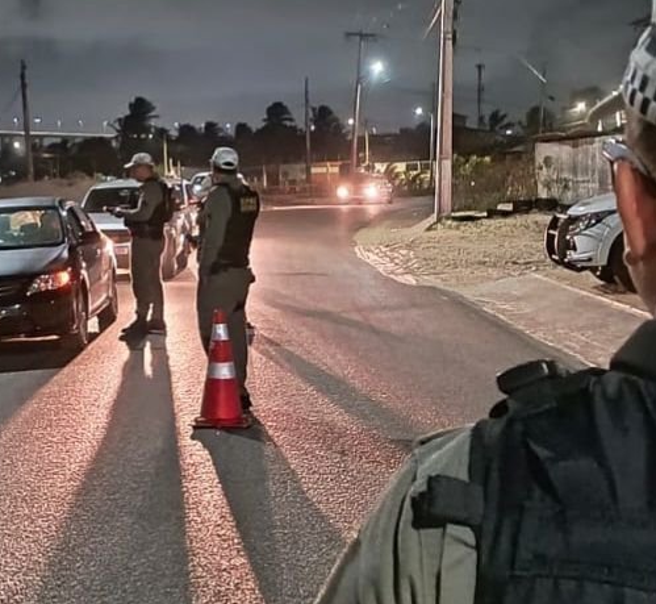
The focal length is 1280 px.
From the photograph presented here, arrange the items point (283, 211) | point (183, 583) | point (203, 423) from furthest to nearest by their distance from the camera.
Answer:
point (283, 211), point (203, 423), point (183, 583)

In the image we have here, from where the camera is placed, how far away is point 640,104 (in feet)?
4.32

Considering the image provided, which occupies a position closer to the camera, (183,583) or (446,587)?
(446,587)

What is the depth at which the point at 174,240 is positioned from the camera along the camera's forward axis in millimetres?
21216

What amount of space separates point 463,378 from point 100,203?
47.3 ft

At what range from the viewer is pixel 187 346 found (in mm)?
13289

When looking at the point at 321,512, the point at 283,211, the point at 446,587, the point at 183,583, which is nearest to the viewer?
the point at 446,587

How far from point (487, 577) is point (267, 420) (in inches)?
317

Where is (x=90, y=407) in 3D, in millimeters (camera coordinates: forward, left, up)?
(9953, 1855, -823)

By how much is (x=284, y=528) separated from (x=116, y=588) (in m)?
1.13

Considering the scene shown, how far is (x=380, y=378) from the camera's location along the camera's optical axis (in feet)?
36.2

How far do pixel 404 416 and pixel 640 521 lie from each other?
26.8 ft

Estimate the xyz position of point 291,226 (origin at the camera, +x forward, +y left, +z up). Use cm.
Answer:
(4063, 116, 234)

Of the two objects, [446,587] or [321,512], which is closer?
[446,587]

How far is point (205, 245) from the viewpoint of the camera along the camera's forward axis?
9423mm

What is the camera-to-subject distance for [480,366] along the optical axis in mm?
11569

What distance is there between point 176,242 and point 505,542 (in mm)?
20831

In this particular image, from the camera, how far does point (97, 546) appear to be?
6090 millimetres

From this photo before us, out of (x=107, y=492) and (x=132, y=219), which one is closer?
(x=107, y=492)

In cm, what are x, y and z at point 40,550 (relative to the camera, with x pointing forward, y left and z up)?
(606, 138, -119)

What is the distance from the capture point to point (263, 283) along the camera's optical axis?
69.8 feet

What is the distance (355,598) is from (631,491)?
294 millimetres

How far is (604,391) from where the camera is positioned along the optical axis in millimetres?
1214
